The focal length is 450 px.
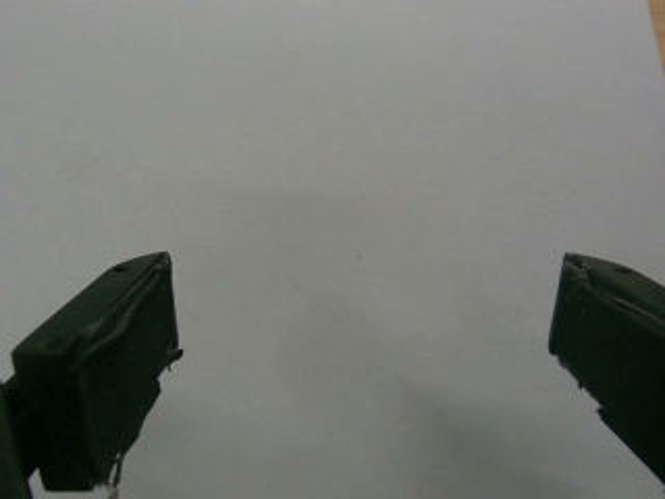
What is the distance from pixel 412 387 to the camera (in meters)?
0.13

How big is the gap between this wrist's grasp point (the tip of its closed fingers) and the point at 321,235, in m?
0.05

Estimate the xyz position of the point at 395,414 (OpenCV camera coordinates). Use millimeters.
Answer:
(18, 47, 128)

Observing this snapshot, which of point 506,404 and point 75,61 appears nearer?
point 506,404

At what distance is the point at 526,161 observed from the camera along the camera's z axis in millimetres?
190

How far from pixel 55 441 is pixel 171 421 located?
0.216 feet

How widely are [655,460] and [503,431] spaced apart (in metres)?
0.06

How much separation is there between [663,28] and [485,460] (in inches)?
11.41

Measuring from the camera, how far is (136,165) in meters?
0.18

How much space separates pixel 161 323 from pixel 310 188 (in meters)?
0.10

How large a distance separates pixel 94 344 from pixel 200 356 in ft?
0.24

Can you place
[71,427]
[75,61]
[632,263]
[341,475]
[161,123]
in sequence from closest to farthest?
[71,427] < [341,475] < [632,263] < [161,123] < [75,61]

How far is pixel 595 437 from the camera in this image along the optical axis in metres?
0.13

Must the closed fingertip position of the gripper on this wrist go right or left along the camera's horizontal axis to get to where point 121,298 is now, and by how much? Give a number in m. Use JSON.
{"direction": "left", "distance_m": 0.042}

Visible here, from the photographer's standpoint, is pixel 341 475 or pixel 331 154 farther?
pixel 331 154

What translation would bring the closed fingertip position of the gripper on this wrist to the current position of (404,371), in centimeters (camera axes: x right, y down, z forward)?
(1.5, 3.0, 2.3)

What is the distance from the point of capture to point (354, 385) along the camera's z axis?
13.2 centimetres

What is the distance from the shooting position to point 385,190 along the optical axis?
17.7cm

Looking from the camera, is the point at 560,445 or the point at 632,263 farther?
the point at 632,263

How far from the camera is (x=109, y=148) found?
18.4 cm

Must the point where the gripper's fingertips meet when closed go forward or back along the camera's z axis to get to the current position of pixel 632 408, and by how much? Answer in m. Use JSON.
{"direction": "back", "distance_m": 0.039}

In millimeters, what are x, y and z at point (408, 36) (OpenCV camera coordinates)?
(40, -114, 241)

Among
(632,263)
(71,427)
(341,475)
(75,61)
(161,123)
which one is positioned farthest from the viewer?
(75,61)

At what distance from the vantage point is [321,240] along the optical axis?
0.531 feet

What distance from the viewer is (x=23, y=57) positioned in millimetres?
220

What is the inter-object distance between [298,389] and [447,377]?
4.4 cm

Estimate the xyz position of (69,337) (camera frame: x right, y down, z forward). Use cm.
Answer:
(-3.7, 1.2, 6.3)
